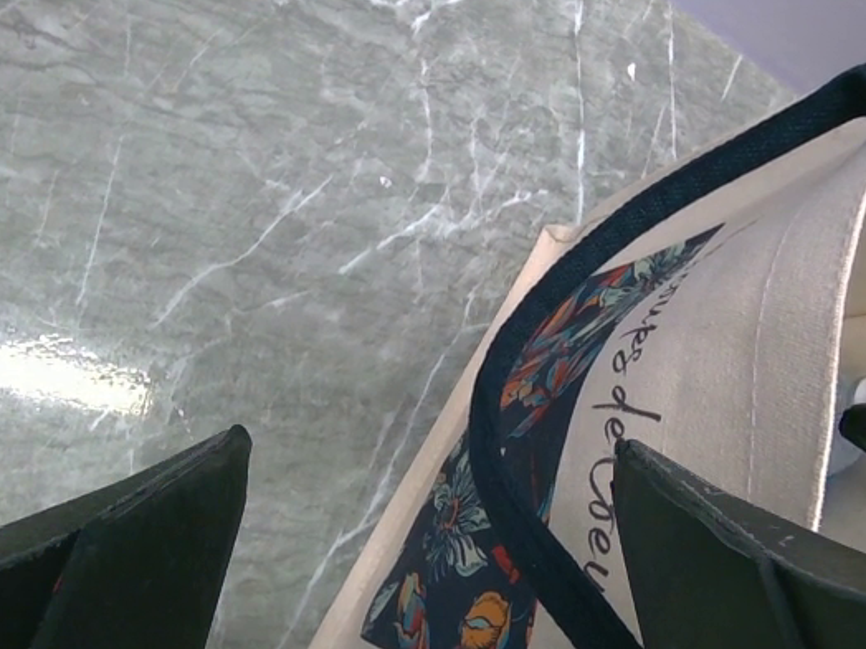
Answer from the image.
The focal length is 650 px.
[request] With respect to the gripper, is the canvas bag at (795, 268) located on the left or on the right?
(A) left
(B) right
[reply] (B)
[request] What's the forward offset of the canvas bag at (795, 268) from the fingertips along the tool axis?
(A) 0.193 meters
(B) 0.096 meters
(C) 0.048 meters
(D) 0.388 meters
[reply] (C)
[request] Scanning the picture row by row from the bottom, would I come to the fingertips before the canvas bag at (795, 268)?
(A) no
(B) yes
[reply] (B)
